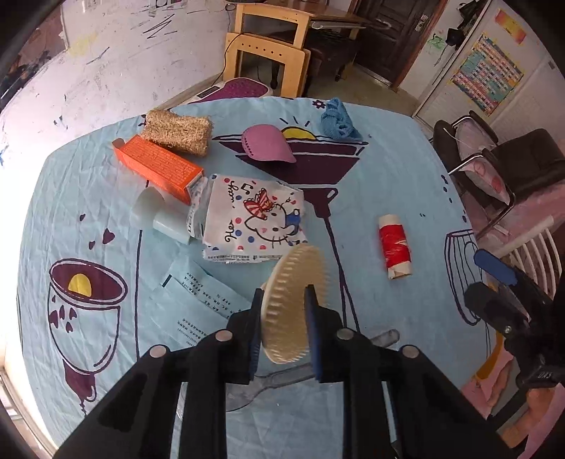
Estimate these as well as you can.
- Of the white cup at (146, 208) and the blue cloth at (338, 119), which one is farther from the camera?
- The blue cloth
- Which one is deeper in the image, the pink pouch at (268, 144) or the orange box at (159, 164)?
- The pink pouch
- How far from the camera would you say the cartoon-printed wrapper at (254, 220) is in millimetres?
- 140 millimeters
